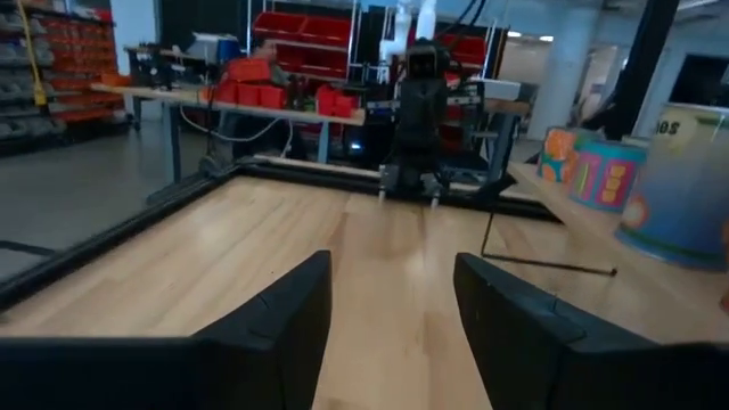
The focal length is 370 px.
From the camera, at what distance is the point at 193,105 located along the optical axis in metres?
2.342

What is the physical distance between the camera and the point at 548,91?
4.996m

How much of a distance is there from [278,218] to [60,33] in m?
4.391

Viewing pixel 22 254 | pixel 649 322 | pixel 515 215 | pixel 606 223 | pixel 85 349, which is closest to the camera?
pixel 85 349

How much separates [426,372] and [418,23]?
206.6cm

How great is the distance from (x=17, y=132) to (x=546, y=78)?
5.842 metres

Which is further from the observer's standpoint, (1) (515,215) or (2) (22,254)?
(2) (22,254)

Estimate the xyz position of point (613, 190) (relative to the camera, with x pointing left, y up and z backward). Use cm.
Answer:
(-22.5, 1.6, -33.3)

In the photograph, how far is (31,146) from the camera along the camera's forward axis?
327.5 cm

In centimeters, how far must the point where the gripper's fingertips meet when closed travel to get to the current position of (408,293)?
34.2

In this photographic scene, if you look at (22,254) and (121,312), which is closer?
(121,312)

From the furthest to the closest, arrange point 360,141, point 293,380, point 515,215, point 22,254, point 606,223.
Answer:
point 360,141, point 22,254, point 515,215, point 606,223, point 293,380

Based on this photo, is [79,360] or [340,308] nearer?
[79,360]

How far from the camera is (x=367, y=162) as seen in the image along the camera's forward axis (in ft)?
11.875

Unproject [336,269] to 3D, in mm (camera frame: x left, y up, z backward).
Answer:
(39, -78, -470)

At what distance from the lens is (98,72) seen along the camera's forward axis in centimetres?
394.6

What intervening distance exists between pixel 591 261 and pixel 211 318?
22.11 inches

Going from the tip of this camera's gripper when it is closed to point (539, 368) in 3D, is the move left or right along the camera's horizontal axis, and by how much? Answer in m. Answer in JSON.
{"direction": "right", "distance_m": 0.021}

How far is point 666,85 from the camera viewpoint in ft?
13.898

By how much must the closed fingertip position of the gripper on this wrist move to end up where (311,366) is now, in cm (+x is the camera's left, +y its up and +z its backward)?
(2.2, -1.5, 3.1)

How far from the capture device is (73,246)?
414 mm

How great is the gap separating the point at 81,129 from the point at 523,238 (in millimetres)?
4566

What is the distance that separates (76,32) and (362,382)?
4.848 m

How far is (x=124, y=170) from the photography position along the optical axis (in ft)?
10.339

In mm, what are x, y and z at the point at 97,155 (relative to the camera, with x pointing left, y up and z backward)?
(2546, 498, -3448)

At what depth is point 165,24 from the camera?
13.735 ft

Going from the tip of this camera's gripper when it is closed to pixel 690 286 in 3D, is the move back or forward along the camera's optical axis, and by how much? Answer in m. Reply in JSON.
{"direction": "forward", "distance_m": 0.104}
